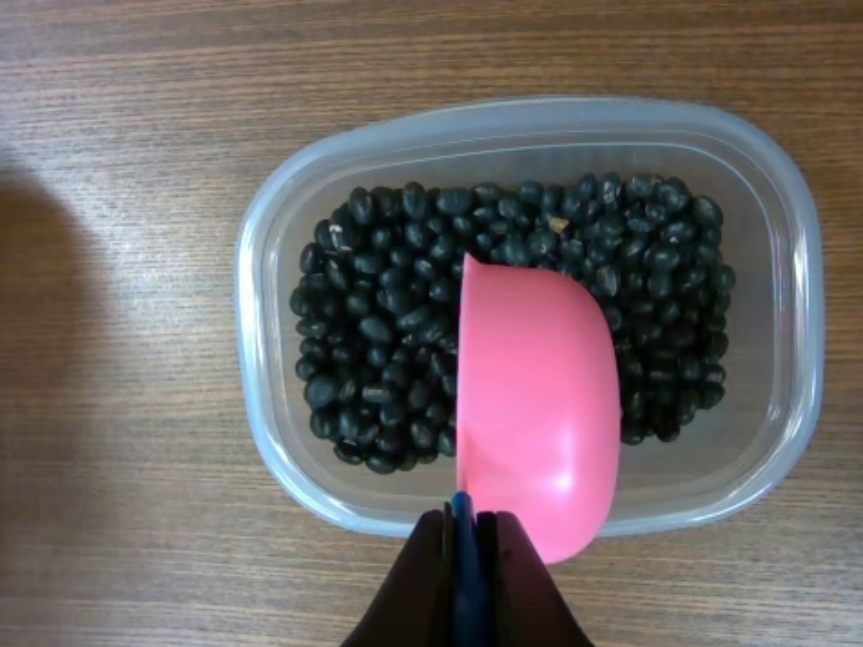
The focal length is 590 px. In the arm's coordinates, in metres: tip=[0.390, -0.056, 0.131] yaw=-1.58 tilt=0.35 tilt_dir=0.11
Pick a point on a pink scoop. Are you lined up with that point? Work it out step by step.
Pink scoop: pixel (539, 414)
Spot straight below the gripper: (475, 491)
Error right in the picture ≈ 0.013 m
Error up in the picture ≈ 0.014 m
Picture right, in the arm's axes = (cos(yaw), sin(yaw)) = (cos(-1.58), sin(-1.58)) = (-0.009, -1.000)
Picture up, in the arm's axes = (-sin(yaw), cos(yaw)) = (1.000, -0.009)
Move = error right × picture right + error up × picture up = 0.013 × (-0.009, -1.000) + 0.014 × (1.000, -0.009) = (0.014, -0.013) m
New position = tip + move = (0.390, -0.056) + (0.014, -0.013) = (0.404, -0.069) m
Length of the move = √(0.014² + (-0.013)²) = 0.019 m
Lined up (within 0.02 m)? 0.019 < 0.02, so yes
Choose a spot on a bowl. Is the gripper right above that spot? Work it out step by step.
Bowl: pixel (546, 138)
Spot straight below the gripper: (475, 491)
Error right in the picture ≈ 0.017 m
Error up in the picture ≈ 0.080 m
Picture right, in the arm's axes = (cos(yaw), sin(yaw)) = (cos(-1.58), sin(-1.58)) = (-0.009, -1.000)
Picture up, in the arm's axes = (-sin(yaw), cos(yaw)) = (1.000, -0.009)
Move = error right × picture right + error up × picture up = 0.017 × (-0.009, -1.000) + 0.080 × (1.000, -0.009) = (0.080, -0.018) m
New position = tip + move = (0.390, -0.056) + (0.080, -0.018) = (0.470, -0.074) m
Length of the move = √(0.080² + (-0.018)²) = 0.082 m
Lined up (within 0.02 m)? 0.082 ≥ 0.02, so no
